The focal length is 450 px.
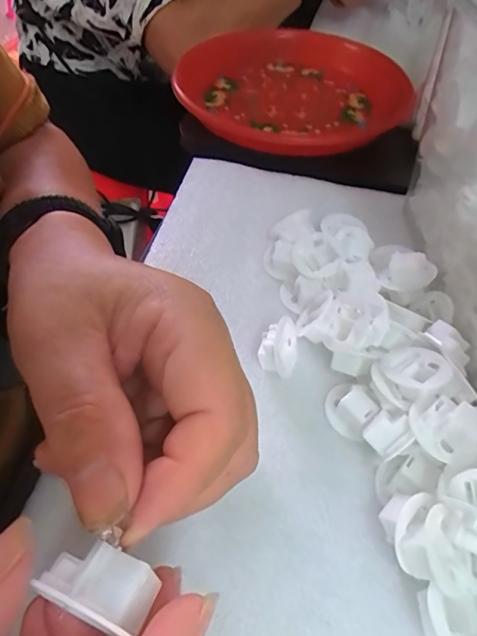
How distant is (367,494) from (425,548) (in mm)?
41

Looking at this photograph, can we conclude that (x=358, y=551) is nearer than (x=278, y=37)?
Yes

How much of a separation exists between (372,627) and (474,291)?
0.171 m

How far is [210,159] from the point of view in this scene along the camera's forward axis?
1.258ft

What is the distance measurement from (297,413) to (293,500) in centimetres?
4.6

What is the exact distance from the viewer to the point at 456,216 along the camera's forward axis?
264 mm

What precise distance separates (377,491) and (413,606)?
0.047 m

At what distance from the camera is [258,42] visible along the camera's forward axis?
52.8cm

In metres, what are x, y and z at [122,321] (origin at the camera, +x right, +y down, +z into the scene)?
(-0.036, 0.001, 0.137)

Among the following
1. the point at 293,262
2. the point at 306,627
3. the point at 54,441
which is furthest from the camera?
the point at 293,262

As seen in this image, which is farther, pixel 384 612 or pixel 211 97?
pixel 211 97

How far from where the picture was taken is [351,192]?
37.6cm

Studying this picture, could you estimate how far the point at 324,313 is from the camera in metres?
0.254

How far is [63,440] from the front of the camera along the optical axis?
11.6 centimetres

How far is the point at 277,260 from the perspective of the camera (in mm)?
294

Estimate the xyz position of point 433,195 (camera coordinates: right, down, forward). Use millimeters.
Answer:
(133, -84, 306)

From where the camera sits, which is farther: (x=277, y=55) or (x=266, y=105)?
(x=277, y=55)

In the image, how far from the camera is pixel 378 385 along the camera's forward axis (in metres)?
0.225

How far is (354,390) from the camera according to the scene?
0.775 ft

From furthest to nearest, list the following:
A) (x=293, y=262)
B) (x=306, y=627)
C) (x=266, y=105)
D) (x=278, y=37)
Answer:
1. (x=278, y=37)
2. (x=266, y=105)
3. (x=293, y=262)
4. (x=306, y=627)

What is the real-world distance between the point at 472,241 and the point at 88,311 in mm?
208

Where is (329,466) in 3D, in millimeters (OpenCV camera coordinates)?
(45, 74, 223)

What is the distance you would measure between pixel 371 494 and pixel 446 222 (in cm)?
17.1
